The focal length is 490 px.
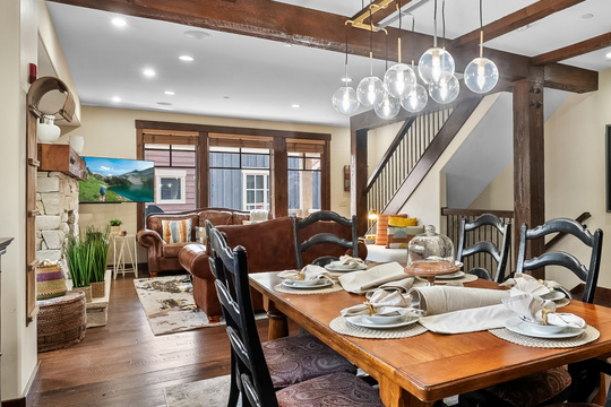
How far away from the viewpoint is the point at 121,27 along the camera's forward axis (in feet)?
14.3

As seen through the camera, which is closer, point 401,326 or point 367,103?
point 401,326

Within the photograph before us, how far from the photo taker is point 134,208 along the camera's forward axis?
27.8ft

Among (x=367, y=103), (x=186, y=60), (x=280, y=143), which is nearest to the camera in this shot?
(x=367, y=103)

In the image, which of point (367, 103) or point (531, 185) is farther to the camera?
point (531, 185)

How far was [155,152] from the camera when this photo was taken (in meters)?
8.68

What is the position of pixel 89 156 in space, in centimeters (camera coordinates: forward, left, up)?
(826, 311, 71)

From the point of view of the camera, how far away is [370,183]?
752 centimetres

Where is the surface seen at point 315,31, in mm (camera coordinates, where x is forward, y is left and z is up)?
(3709, -108, 1289)

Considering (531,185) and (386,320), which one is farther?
(531,185)

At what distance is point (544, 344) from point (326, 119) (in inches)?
298

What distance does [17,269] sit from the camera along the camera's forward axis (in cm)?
294

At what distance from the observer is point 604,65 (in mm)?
4462

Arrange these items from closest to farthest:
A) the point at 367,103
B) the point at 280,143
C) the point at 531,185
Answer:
the point at 367,103
the point at 531,185
the point at 280,143

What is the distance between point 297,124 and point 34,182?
626 cm

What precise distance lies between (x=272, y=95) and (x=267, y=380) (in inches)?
228

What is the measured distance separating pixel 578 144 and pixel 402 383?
194 inches

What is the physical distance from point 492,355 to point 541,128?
3808 millimetres

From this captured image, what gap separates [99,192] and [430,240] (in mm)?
7140

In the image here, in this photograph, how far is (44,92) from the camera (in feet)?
10.3

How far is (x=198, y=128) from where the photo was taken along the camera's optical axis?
8.78m

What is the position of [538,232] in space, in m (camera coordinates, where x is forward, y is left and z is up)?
(2.13, -1.11, -0.14)

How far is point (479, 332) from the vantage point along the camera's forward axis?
4.68 feet
